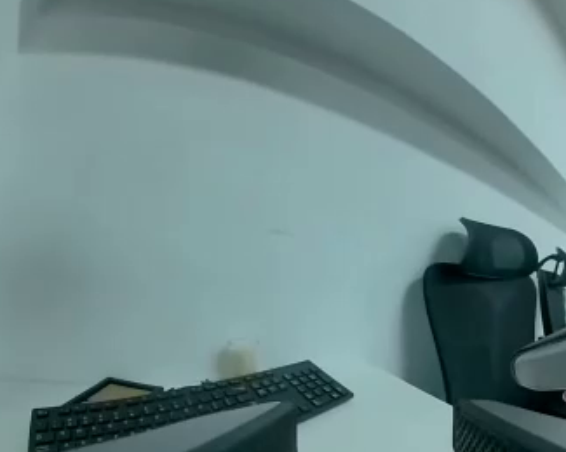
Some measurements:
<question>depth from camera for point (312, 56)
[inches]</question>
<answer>23.9 in.</answer>
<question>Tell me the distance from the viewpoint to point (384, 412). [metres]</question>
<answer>0.324 m.</answer>
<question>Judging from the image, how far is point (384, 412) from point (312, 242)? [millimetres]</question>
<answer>358 mm.</answer>
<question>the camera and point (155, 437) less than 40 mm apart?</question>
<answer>No.</answer>
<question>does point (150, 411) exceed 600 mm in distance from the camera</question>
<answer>No.</answer>
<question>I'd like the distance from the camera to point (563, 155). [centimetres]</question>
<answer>77.3 cm.</answer>
